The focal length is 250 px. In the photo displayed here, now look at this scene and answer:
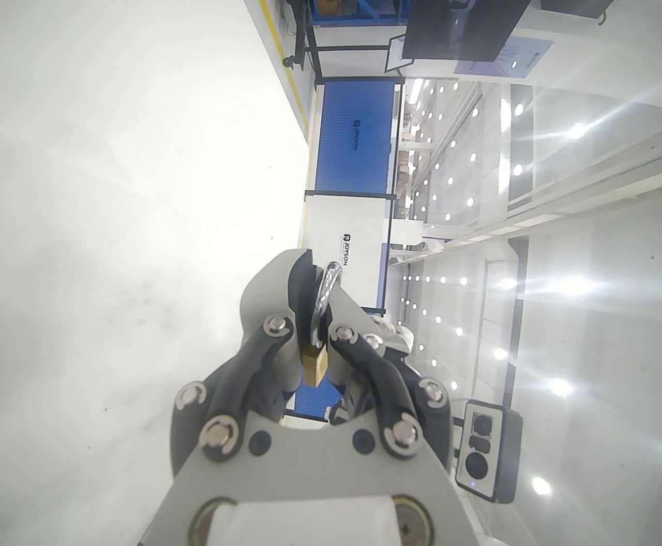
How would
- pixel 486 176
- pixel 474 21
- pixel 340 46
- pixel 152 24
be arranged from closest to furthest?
pixel 152 24, pixel 474 21, pixel 340 46, pixel 486 176

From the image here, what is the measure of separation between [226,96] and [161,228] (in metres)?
0.18

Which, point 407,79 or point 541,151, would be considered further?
point 541,151

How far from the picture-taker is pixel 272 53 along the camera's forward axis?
6.146 feet

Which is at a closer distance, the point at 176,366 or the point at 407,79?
the point at 176,366

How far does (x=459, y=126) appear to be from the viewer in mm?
5327

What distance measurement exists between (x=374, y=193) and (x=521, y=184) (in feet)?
10.98

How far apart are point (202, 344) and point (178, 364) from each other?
42 millimetres

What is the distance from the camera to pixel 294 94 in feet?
8.16

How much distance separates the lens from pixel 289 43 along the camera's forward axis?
2147 millimetres

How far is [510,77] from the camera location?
8.724 feet

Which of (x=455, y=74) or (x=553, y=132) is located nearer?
(x=455, y=74)

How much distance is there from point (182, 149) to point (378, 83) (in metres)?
3.69

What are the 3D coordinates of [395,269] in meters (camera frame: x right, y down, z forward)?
(2.307, -0.101, 7.618)

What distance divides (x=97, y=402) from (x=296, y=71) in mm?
3107

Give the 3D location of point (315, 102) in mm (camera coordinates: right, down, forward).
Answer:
(-69, -2191, 3118)

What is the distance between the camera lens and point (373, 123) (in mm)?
3024

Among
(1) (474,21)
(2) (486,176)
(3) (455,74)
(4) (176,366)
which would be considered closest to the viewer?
(4) (176,366)

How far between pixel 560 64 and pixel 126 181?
4066 mm

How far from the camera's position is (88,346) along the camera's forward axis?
0.531 ft

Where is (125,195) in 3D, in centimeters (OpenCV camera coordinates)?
(-14.5, -5.8, 17.7)

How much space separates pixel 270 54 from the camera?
6.054 ft

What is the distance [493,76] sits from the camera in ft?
8.87
